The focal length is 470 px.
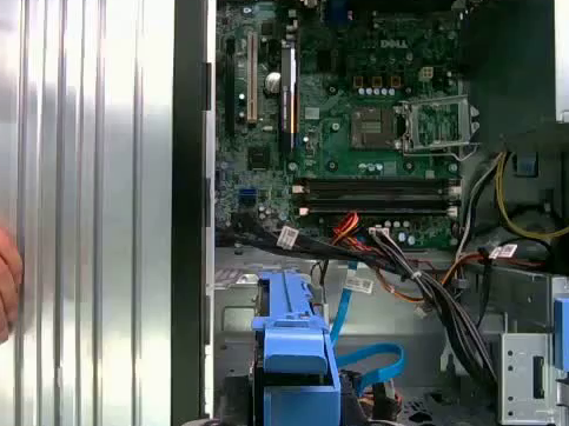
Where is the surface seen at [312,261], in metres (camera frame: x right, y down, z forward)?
(0.026, 0.046, 0.444)

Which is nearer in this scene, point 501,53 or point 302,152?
point 501,53

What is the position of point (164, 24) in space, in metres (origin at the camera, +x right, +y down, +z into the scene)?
(-0.123, -0.194, 0.472)

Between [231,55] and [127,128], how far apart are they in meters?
0.128

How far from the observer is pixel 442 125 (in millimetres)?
462

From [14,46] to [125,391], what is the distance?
14.59 inches

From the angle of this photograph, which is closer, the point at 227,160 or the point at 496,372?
the point at 496,372

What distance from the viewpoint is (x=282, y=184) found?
45.5 cm

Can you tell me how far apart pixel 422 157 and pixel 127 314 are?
1.084 feet

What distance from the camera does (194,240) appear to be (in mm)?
294

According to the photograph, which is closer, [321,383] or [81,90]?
[321,383]

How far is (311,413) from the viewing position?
0.124 meters

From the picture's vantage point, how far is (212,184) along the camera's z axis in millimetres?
306

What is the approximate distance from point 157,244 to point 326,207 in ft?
0.565

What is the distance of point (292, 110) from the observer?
1.274ft

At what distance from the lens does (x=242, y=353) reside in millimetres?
463

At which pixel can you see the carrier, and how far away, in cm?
(297, 363), 12.6 cm

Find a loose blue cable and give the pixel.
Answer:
(395, 367)

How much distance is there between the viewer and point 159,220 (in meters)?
0.464
